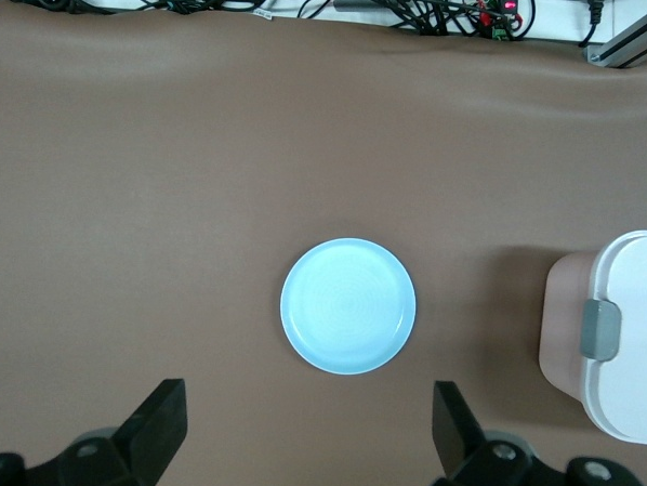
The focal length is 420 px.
<question>Can you estimate how far pixel (x=567, y=328) is from the box located at (x=635, y=340), in centimeters?</question>
<answer>About 7.6 centimeters.</answer>
<question>Can you estimate how far the blue plate located at (x=348, y=305) is from pixel (x=320, y=383), in centimeters?</question>
<answer>About 11.5 centimeters.</answer>
<question>Can you estimate how far pixel (x=313, y=416) is from pixel (x=149, y=254), in centimeters?</question>
<answer>About 31.7 centimeters.</answer>
<question>Can you estimate how far pixel (x=317, y=438) is from pixel (x=498, y=87), in centimeters?</question>
<answer>About 57.5 centimeters.</answer>
